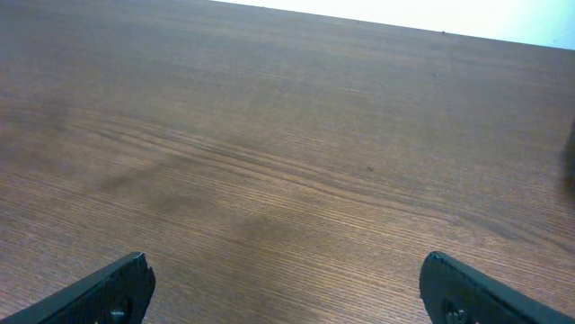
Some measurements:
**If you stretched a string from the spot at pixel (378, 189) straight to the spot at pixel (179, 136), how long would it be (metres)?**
0.220

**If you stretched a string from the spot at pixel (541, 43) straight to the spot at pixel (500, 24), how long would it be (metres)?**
0.078

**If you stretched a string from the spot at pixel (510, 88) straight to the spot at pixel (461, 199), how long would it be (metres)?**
0.242

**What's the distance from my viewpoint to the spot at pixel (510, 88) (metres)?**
0.405

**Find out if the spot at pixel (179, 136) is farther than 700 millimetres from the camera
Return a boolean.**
false

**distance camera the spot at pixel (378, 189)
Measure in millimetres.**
280

